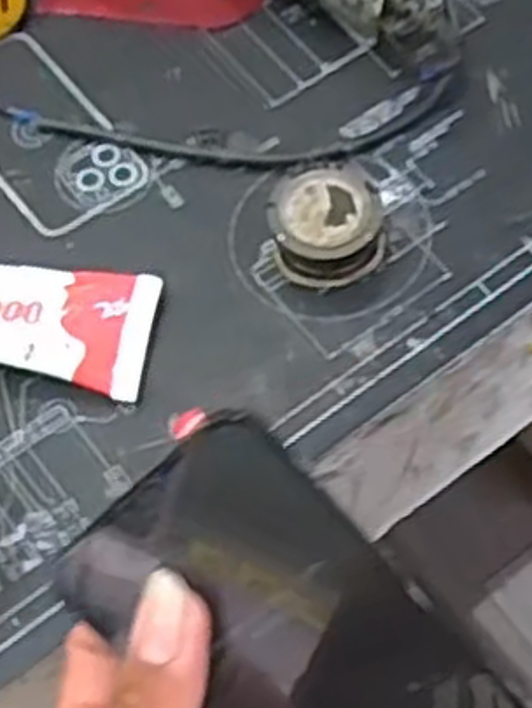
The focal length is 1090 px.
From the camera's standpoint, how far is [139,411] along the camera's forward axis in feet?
1.221

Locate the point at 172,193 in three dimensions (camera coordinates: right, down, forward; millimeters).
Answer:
(-33, -57, 416)

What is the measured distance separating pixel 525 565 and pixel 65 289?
2.770 ft

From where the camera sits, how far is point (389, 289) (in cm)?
39.1

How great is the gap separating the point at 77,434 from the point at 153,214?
3.58 inches

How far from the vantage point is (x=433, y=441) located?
0.425m

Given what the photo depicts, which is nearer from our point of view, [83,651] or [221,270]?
[83,651]

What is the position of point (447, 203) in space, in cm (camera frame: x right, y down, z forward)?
(6.7, -5.4, 40.6)

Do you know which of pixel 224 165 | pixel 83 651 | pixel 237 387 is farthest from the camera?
pixel 224 165

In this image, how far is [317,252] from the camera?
374mm

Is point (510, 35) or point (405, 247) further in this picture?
point (510, 35)

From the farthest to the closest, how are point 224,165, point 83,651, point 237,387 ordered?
1. point 224,165
2. point 237,387
3. point 83,651

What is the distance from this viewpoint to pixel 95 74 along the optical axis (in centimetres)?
44.4

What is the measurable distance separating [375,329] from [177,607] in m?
0.147

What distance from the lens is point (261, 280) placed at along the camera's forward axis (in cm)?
39.5

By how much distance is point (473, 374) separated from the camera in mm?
400

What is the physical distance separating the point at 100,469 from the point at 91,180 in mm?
115

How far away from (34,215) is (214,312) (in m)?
0.077

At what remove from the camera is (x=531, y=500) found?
113.9 centimetres

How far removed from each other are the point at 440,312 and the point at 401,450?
5.6cm

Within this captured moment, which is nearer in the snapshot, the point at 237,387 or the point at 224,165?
the point at 237,387

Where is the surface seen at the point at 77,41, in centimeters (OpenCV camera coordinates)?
(-7.1, -11.8, 45.2)

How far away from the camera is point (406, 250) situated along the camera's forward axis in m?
0.399
